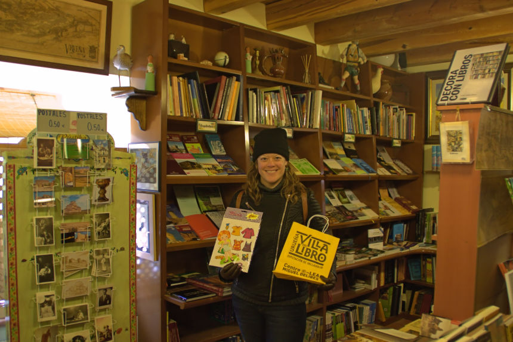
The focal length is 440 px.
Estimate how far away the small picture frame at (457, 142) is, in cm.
172.2
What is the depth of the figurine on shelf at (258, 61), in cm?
336.9
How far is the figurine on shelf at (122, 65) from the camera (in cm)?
256.1
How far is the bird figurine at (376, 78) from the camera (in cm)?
427.7
